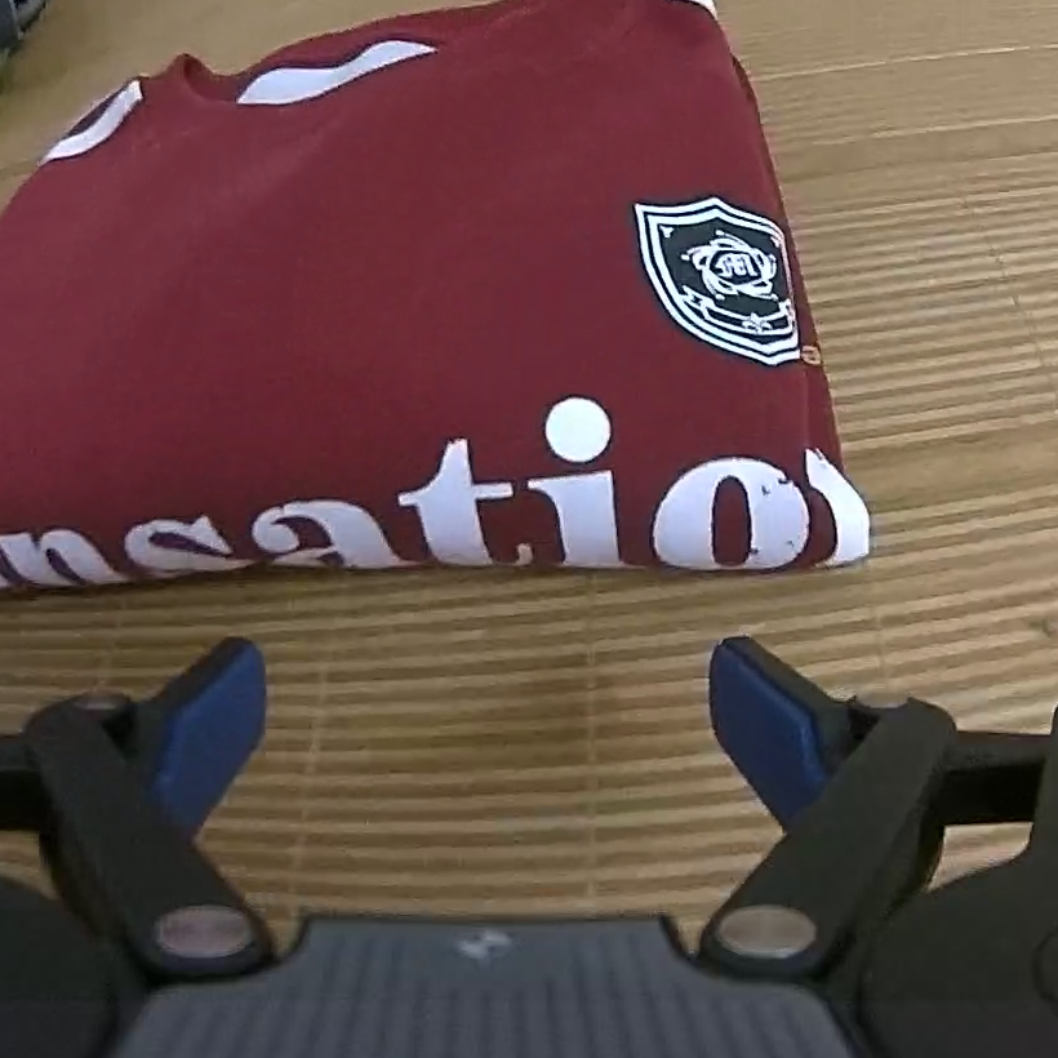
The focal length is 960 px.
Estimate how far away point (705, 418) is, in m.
0.194
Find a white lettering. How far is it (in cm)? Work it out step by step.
Pixel: (683, 528)
Edge pixels: (656, 514), (808, 514)
Size in the image = 808 - 656 = 152 px
True size ≈ 3.2 cm
Depth = focal length · true size / size in the image = 960 · 3.2 / 152 = 20.2 cm
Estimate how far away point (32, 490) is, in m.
0.223
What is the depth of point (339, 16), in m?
0.440
